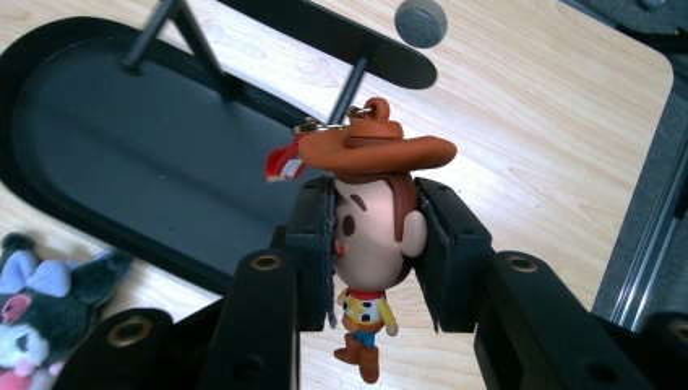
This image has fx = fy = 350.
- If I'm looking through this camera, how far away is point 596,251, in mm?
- 319 mm
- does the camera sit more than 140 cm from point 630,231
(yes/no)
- no
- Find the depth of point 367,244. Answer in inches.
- 3.5 in
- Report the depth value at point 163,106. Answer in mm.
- 289 mm
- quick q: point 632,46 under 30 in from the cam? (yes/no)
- yes
